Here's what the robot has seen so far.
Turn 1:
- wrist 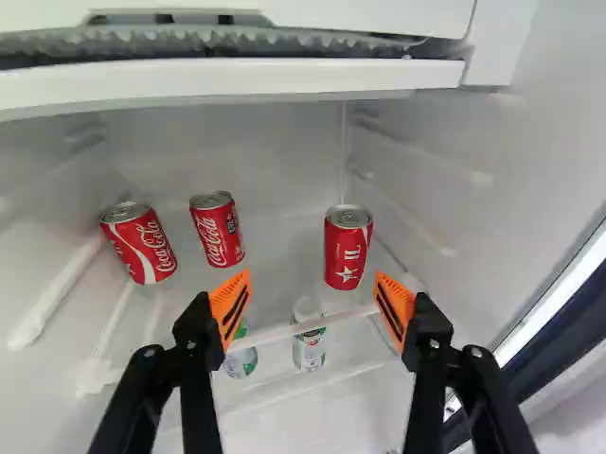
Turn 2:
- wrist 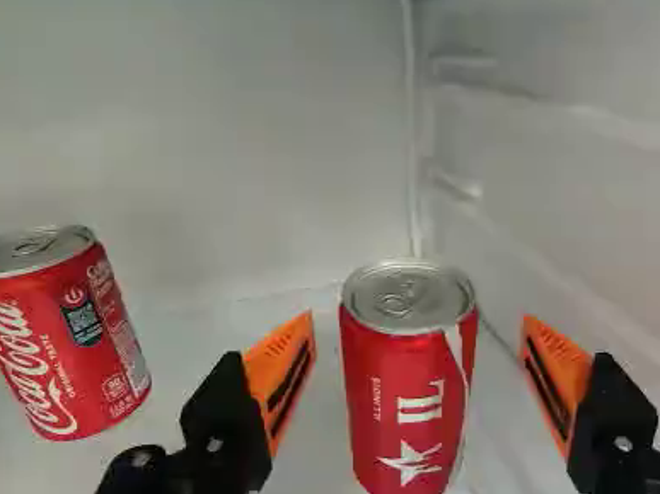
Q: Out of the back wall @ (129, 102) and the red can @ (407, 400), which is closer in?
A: the red can
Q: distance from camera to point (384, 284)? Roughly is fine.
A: approx. 17 centimetres
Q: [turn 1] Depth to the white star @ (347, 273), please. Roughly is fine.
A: approx. 28 centimetres
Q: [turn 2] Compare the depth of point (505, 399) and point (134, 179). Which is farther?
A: point (134, 179)
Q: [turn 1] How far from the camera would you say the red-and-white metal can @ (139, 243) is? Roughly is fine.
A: approx. 28 centimetres
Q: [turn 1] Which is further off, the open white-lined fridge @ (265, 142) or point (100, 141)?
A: the open white-lined fridge @ (265, 142)
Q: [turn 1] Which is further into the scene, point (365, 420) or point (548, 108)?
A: point (365, 420)
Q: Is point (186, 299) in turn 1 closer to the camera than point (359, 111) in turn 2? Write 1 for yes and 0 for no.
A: 0
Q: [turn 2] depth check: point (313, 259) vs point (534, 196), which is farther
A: point (313, 259)
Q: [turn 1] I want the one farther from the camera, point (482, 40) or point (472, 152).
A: point (472, 152)
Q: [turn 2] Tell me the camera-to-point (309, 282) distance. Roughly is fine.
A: approx. 39 centimetres
